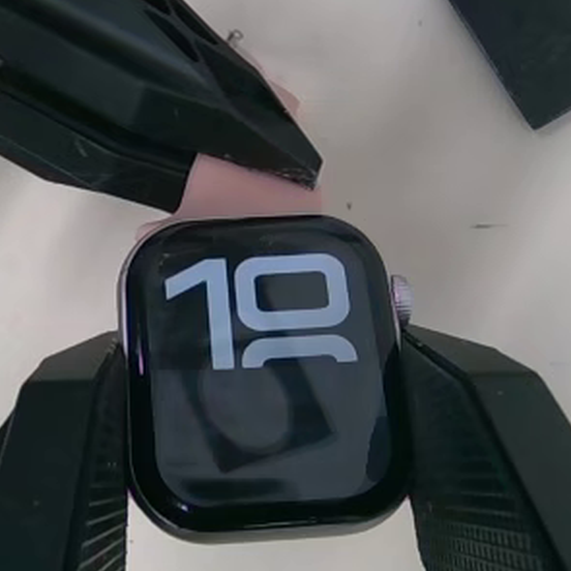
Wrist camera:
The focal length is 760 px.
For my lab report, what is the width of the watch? 0.033 m
